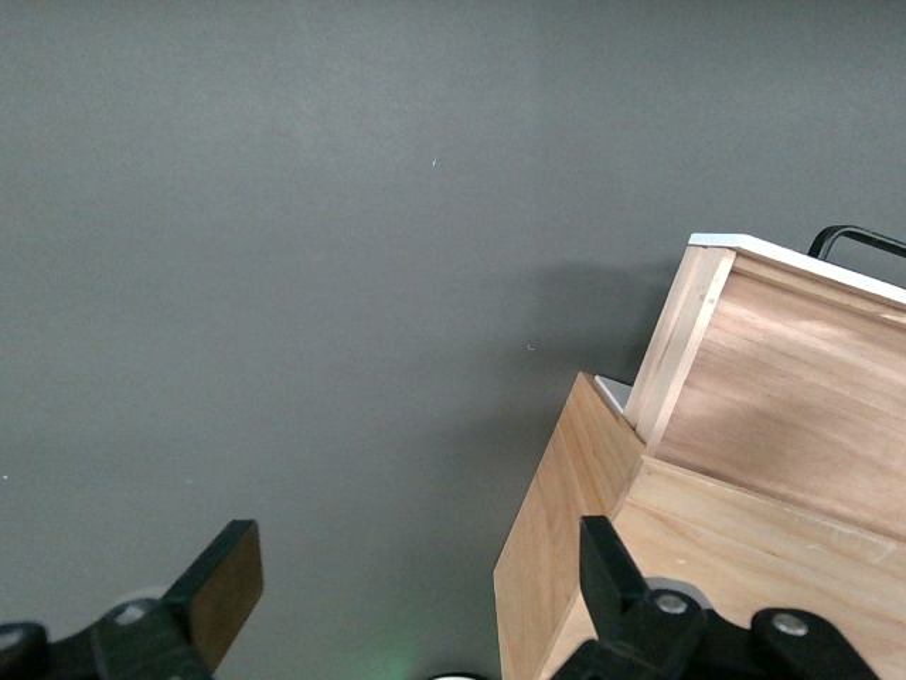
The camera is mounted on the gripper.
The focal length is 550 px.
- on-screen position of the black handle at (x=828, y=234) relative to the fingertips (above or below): above
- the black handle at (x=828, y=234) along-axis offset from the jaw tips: 23.2 centimeters
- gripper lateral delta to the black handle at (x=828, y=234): right by 27.3 centimeters
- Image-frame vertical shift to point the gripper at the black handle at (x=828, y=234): up
